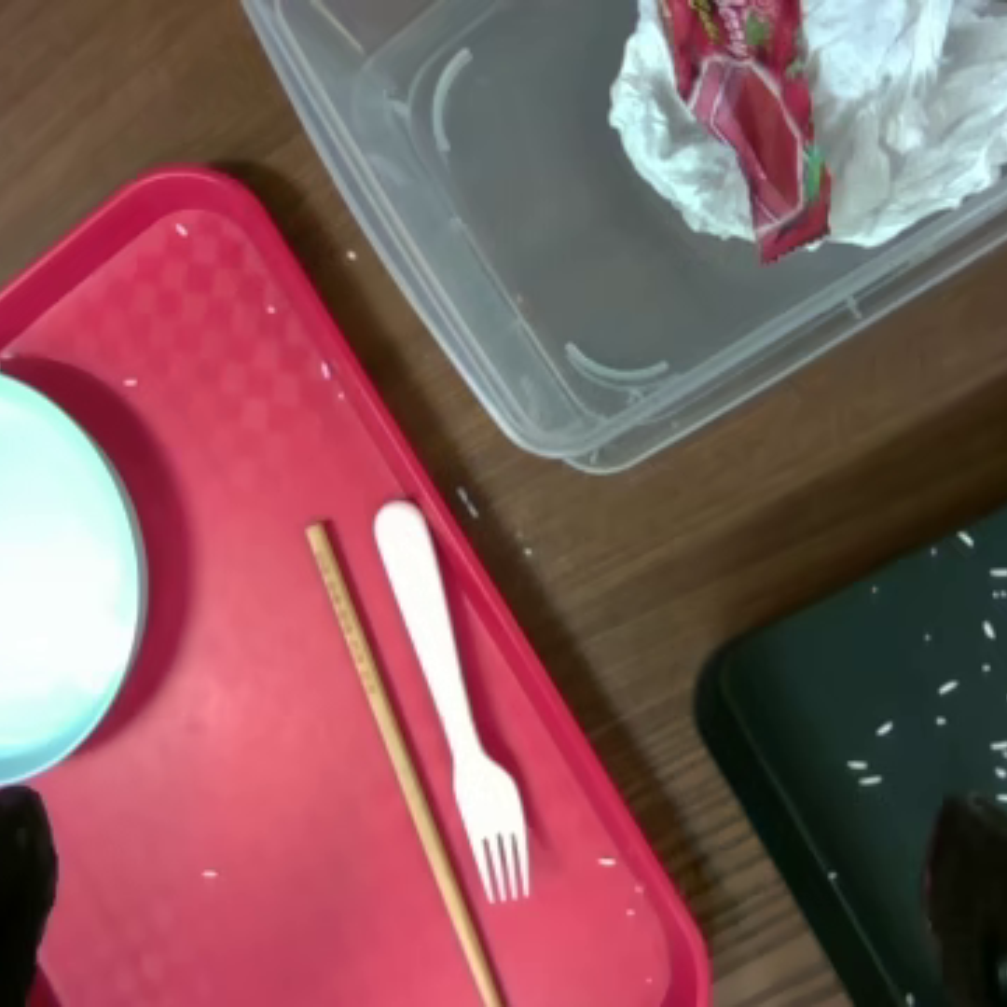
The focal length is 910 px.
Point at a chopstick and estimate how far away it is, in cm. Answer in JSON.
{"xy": [317, 530], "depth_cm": 37.2}
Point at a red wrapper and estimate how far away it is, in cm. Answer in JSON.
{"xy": [759, 88], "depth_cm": 29.0}
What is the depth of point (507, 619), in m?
0.346
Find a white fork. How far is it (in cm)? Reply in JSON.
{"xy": [490, 812], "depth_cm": 35.7}
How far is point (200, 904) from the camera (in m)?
0.395
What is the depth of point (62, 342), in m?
0.402
